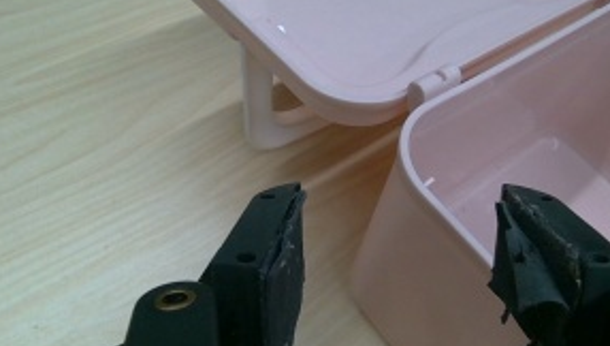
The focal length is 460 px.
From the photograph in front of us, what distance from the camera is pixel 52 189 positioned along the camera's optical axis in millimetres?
271

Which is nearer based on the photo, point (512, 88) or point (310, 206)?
point (512, 88)

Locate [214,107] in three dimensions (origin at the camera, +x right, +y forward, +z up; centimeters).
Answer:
(-5.7, 31.4, 4.2)

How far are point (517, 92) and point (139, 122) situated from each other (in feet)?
0.722

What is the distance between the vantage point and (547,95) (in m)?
0.247

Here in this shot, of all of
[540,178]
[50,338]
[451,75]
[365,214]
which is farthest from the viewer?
[540,178]

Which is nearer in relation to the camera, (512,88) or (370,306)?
(512,88)

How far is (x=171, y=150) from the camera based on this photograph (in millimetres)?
292

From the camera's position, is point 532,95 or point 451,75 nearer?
point 451,75

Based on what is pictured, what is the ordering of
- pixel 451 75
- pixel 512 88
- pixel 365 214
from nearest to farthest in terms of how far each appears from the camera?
pixel 451 75
pixel 512 88
pixel 365 214

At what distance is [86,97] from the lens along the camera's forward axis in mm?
309

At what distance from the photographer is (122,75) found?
0.321 meters

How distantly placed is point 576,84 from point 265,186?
0.645 feet

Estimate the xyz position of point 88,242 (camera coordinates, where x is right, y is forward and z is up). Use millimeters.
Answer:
(-112, 256, -37)

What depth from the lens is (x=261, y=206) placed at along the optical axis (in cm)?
9.6

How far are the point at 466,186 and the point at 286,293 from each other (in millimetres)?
235

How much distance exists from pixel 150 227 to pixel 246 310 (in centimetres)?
20.2

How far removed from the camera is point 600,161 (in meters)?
0.304

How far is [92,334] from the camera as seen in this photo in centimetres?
23.0

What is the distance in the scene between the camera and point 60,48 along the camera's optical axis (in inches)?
12.95

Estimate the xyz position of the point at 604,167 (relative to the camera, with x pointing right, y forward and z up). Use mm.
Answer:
(212, 304, 4)

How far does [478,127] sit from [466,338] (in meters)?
0.101

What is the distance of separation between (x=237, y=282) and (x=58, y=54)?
306mm
